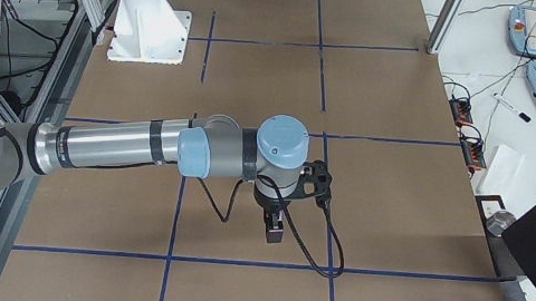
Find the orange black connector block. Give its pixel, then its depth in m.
(471, 141), 1.294 m
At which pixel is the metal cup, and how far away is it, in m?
(499, 220), 1.098 m
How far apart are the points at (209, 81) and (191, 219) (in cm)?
49.0
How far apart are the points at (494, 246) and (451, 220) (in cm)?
12.3
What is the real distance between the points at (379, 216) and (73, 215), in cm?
80.7
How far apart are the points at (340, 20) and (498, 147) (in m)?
0.698
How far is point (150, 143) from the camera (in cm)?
72.1
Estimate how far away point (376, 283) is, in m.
0.987
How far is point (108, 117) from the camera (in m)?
1.274
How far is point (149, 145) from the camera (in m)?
0.722
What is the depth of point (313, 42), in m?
1.475
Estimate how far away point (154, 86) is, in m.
1.350
